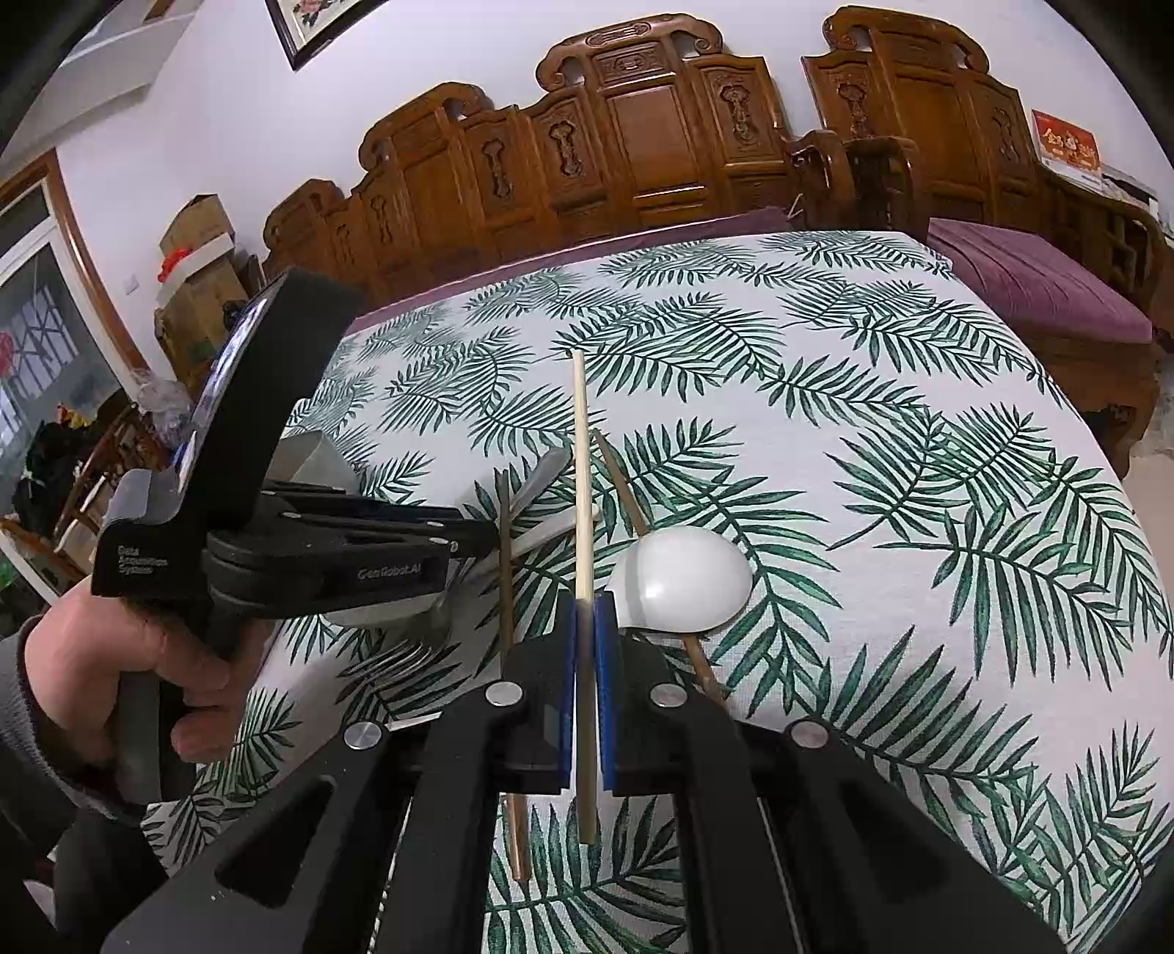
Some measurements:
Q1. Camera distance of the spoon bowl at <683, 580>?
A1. The depth is 16.8 centimetres.

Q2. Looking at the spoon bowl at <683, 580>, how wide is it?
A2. Just about 5.7 centimetres.

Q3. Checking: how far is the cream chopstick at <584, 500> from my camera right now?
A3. The cream chopstick at <584, 500> sits about 15.0 centimetres away.

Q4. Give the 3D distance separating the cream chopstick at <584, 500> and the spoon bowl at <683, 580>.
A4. They're about 5.2 centimetres apart.

